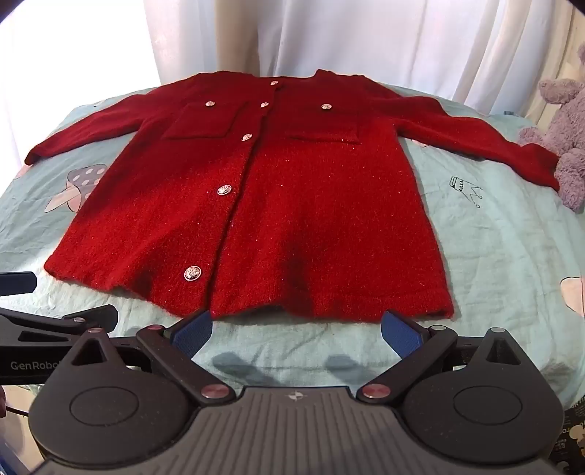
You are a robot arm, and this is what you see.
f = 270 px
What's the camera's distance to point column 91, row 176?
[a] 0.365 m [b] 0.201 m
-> [a] 0.365 m
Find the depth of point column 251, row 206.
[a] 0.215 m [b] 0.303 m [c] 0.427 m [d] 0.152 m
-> [b] 0.303 m
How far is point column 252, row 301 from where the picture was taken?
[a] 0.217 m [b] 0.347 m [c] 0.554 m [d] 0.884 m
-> [a] 0.217 m
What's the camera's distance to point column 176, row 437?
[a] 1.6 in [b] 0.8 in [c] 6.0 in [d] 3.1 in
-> [a] 1.6 in
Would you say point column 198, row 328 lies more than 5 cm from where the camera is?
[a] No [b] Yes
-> [b] Yes
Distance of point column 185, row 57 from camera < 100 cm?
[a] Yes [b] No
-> [a] Yes
